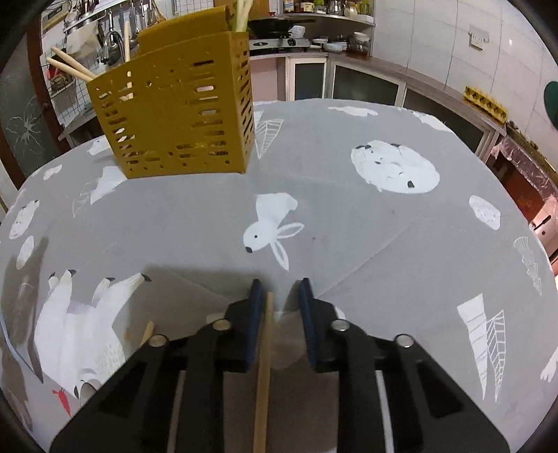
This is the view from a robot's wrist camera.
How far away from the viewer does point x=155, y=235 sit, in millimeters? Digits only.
150
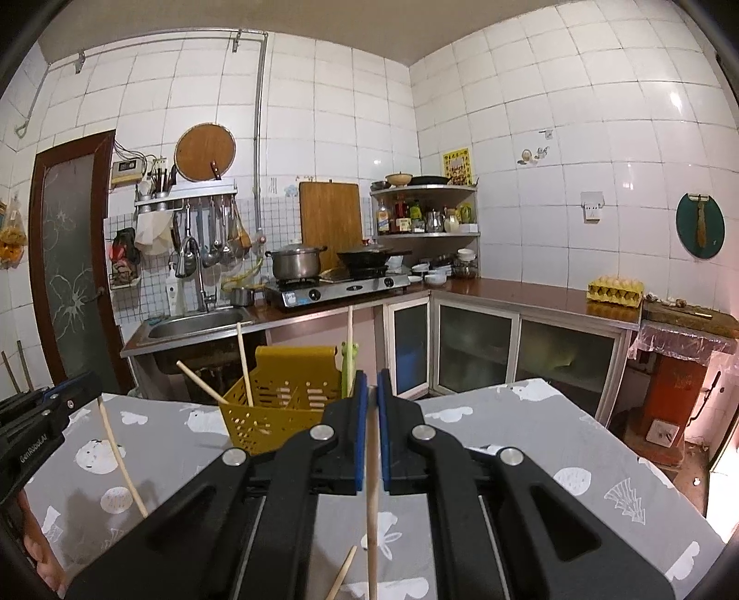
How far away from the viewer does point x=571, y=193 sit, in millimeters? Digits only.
1248
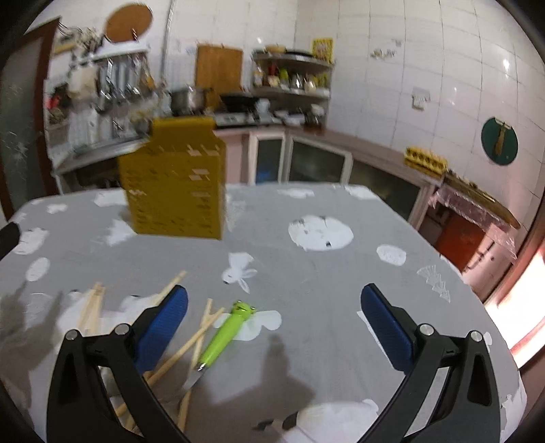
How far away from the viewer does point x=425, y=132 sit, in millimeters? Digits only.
1156
